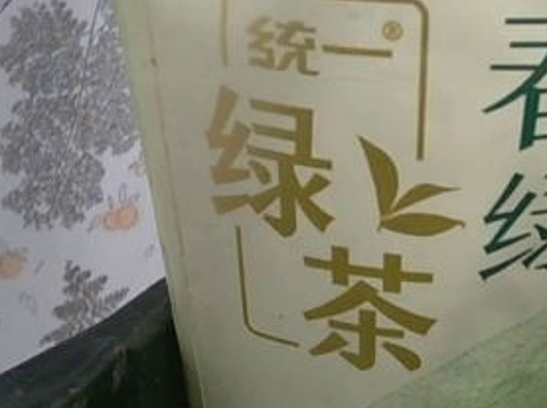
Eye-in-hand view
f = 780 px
point-to-point distance pixel (366,14)–pixel (164,192) (cm) = 3.6
distance from camera to pixel (216,174) (cm) = 8.2
sensor-to-pixel (366,14) distance (cm) = 6.7
pixel (524,233)–pixel (340,393) distance (cm) = 2.8
depth of pixel (222,389) (cm) = 10.0
depth of pixel (164,192) (cm) = 9.2
